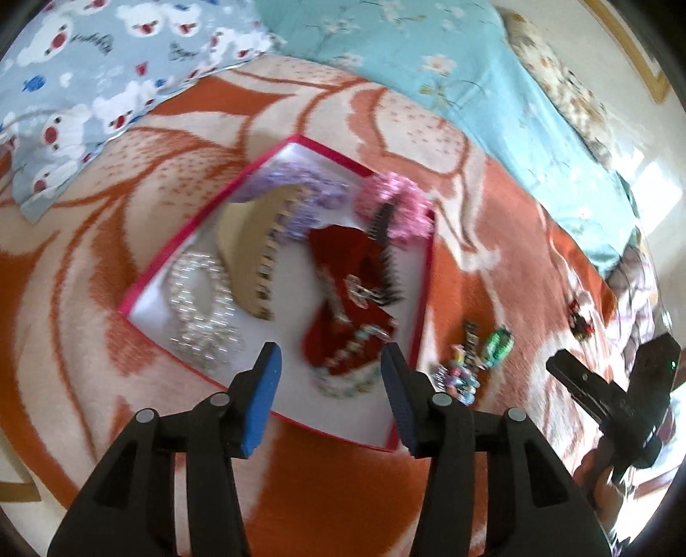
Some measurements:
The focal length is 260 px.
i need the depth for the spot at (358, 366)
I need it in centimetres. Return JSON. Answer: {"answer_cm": 19.9}
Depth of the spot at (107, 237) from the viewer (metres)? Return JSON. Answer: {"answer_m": 0.171}
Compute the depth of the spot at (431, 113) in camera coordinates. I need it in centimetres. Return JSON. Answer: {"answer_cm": 41.7}
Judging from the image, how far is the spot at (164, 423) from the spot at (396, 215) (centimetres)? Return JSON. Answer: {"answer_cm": 27.3}
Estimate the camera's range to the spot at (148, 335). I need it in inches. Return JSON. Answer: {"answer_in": 5.8}
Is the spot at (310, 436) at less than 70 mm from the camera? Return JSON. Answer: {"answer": false}
